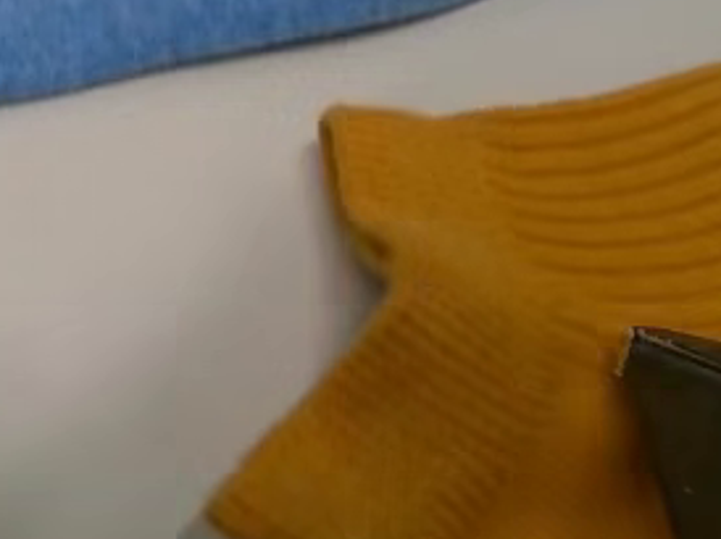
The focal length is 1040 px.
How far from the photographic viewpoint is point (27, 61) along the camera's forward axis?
12.5 cm

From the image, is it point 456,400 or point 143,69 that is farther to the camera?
point 143,69

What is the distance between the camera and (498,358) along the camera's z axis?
0.343 feet

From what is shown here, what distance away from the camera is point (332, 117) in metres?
0.128

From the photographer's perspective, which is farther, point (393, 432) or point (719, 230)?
point (719, 230)

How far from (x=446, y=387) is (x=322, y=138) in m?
0.040

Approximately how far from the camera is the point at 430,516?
0.096 meters

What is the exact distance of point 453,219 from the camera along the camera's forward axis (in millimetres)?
119

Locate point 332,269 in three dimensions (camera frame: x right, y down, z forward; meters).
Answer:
(-0.003, 0.000, 0.116)

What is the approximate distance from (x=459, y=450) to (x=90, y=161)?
0.182 ft

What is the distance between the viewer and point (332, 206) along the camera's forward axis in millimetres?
122

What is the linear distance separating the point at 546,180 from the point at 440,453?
4.2 centimetres

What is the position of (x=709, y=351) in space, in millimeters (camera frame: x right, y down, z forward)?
(29, 7, 95)

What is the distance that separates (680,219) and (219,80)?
0.058 metres

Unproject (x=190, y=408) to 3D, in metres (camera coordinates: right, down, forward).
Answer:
(-0.017, 0.014, 0.103)

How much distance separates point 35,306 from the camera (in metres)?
0.108

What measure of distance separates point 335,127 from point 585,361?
4.0 cm

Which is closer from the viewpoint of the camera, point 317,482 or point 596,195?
point 317,482

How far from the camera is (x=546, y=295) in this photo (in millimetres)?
113

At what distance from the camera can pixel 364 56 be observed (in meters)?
0.140

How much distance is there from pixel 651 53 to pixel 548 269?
1.76 inches
